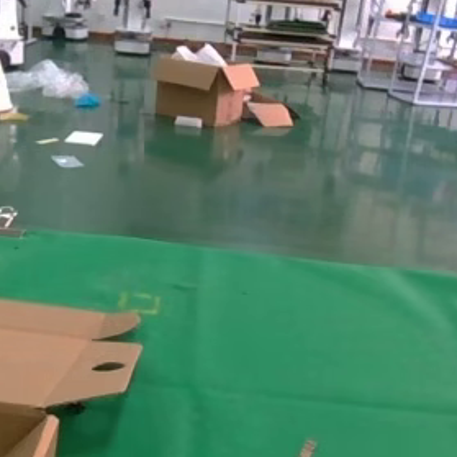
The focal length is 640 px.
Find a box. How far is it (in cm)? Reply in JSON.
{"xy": [197, 89], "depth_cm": 408.5}
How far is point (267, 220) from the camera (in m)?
3.047
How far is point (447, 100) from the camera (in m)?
5.265
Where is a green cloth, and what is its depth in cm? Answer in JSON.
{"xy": [441, 390], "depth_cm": 52.6}
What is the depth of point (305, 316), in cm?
62.3
